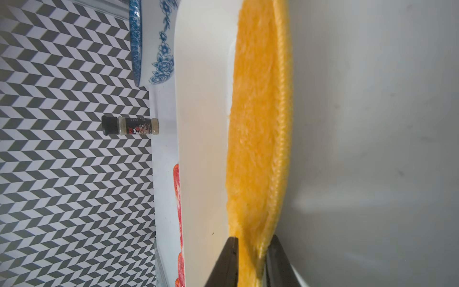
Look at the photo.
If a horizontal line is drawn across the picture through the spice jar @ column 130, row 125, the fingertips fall below it.
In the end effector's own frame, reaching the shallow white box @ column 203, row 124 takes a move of 2.9 cm left, 4.9 cm up and 5.5 cm forward.
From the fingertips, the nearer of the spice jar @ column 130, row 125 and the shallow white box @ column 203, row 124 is the shallow white box.
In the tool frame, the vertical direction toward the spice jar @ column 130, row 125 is down.
